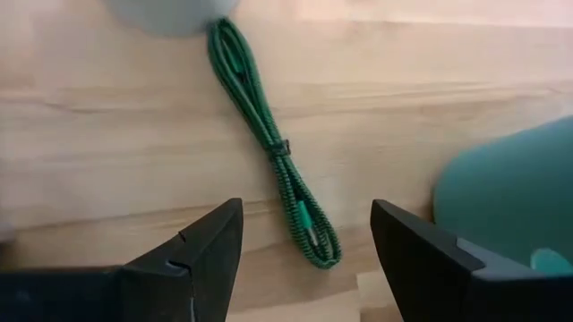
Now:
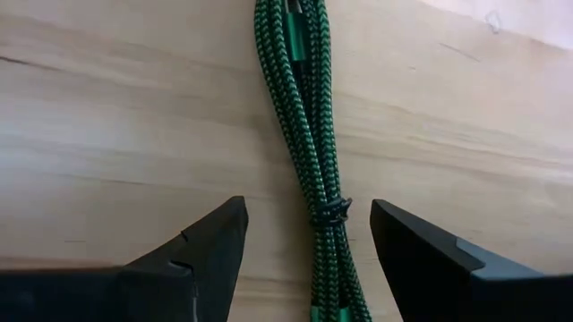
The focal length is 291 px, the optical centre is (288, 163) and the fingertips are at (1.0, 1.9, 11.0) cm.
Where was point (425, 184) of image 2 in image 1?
[340, 125]
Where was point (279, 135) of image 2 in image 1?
[239, 116]
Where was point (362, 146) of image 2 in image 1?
[292, 112]
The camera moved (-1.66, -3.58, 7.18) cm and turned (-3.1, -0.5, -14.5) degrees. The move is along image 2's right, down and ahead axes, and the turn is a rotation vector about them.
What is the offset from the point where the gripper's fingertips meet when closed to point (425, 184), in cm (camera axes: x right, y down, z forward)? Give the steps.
In image 1: (340, 125)
Lens distortion: small
Without the rotation = (340, 125) rotated by (3.1, 0.5, 14.5) degrees = (353, 124)
Parallax in x = 353 - 425 = -72 px
Pixels from centre = 353 - 288 = 65 px
Depth = (focal length * move right - pixels from centre * move ahead) / parallax = (291 * (-1.66) - 65 * 7.18) / (-72) = (-483.06 - 466.7) / (-72) = -949.76 / (-72) = 13.2 cm
Right of the camera = (x - centre x) * depth / focal length = (425 - 288) * 13.2 / 291 = 6.2 cm
Down from the camera = (y - centre y) * depth / focal length = (184 - 163) * 13.2 / 291 = 1.0 cm
From the fingertips = (right, down, depth) - fingertips = (6.2, 1.0, 13.2) - (1.0, 1.9, 11.0) = (5.2, -0.9, 2.2) cm
Between the fingers? no
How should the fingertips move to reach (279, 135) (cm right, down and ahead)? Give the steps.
In image 1: (239, 116)
Lens distortion: small
Without the rotation = (239, 116) rotated by (3.1, 0.5, 14.5) degrees = (256, 89)
Parallax in y = 89 - 135 = -46 px
Pixels from centre = 89 - 163 = -74 px
Depth = (focal length * move down - pixels from centre * move ahead) / parallax = (291 * (-3.58) - (-74) * 7.18) / (-46) = (-1041.78 - (-531.32)) / (-46) = -510.46 / (-46) = 11.1 cm
Right of the camera = (x - centre x) * depth / focal length = (279 - 288) * 11.1 / 291 = -0.3 cm
Down from the camera = (y - centre y) * depth / focal length = (135 - 163) * 11.1 / 291 = -1.1 cm
From the fingertips = (right, down, depth) - fingertips = (-0.3, -1.1, 11.1) - (1.0, 1.9, 11.0) = (-1.3, -3.0, 0.1) cm
Between the fingers? no
